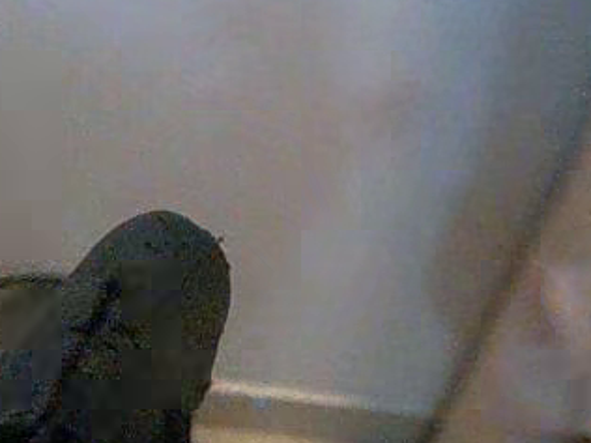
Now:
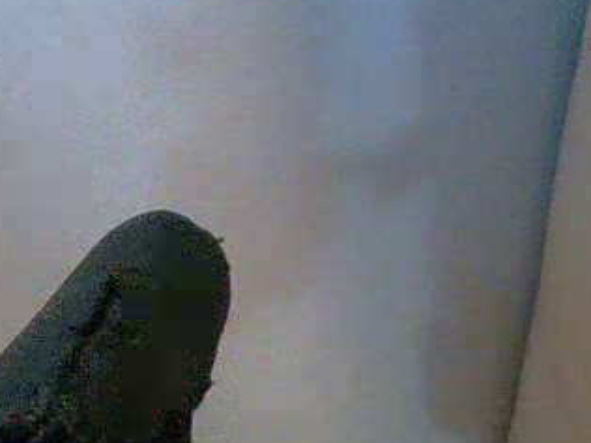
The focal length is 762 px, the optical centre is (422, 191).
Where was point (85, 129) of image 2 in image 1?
out of view
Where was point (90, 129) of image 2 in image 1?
out of view
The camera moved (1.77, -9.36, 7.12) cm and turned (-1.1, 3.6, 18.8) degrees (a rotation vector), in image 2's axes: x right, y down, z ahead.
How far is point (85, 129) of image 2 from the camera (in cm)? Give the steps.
Match in image 1: out of view, so can't triangulate
Depth by eye ≈ 31.3 cm
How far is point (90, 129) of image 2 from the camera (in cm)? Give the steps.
Match in image 1: out of view, so can't triangulate
Depth by eye ≈ 31.4 cm
